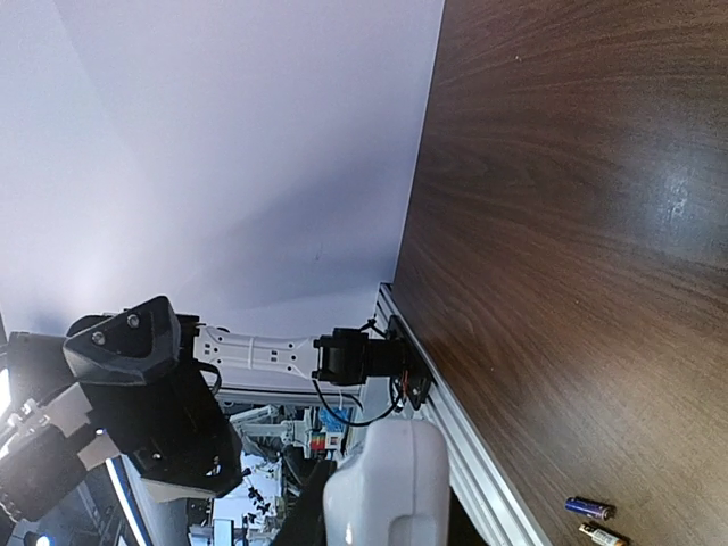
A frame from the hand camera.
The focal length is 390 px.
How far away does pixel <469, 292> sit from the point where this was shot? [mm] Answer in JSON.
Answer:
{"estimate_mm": 457}
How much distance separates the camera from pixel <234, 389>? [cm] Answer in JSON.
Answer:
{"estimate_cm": 81.9}
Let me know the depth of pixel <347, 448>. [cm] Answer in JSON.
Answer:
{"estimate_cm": 98.4}
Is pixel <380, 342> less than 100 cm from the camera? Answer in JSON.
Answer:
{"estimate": true}
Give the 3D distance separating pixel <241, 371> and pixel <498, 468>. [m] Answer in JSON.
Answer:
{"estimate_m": 0.624}
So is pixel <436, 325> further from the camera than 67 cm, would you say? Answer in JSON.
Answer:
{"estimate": false}
